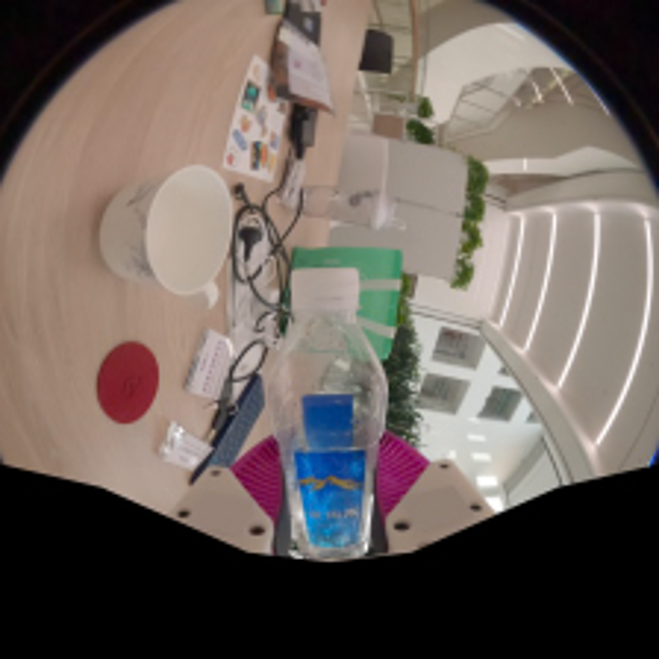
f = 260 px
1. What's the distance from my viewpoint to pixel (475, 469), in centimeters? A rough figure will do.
roughly 404 centimeters
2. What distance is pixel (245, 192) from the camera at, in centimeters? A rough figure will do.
roughly 32 centimeters
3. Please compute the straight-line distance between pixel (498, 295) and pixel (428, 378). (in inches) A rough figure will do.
roughly 128 inches
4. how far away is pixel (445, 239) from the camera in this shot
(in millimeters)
roughly 2537 millimeters
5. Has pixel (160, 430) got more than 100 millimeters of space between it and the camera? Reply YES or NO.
YES
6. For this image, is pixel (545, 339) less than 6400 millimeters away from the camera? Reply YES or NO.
YES
